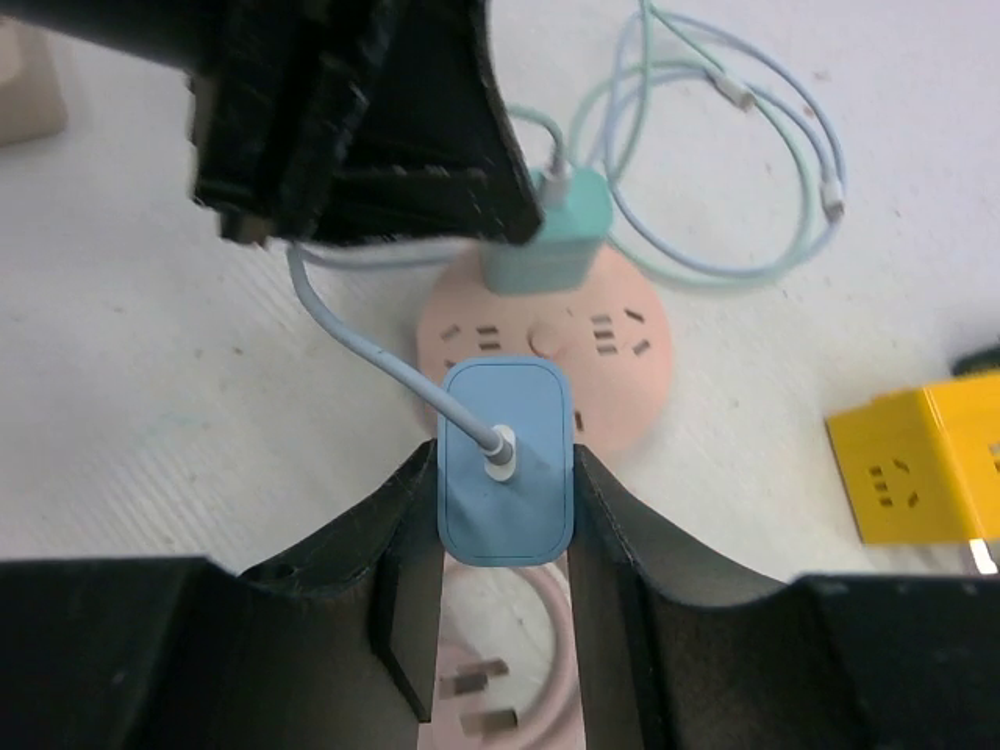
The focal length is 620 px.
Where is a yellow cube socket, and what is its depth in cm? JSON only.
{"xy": [917, 452], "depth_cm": 22.9}
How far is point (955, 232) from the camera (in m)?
0.32
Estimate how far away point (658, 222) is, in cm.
29.4
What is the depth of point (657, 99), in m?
0.31
